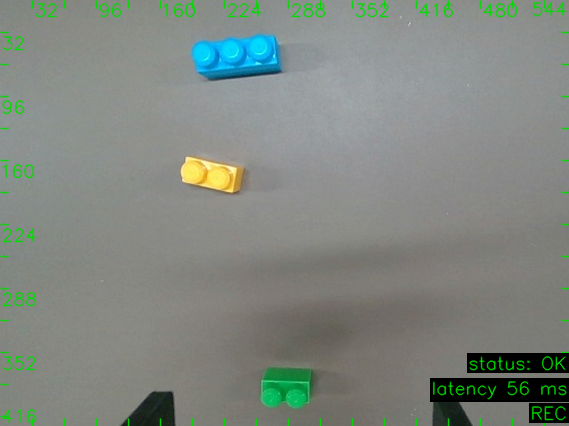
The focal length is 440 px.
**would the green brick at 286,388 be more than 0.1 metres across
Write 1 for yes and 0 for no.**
0

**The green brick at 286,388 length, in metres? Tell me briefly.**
It's about 0.066 metres long.

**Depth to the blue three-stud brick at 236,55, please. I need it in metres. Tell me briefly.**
Maybe 0.485 metres.

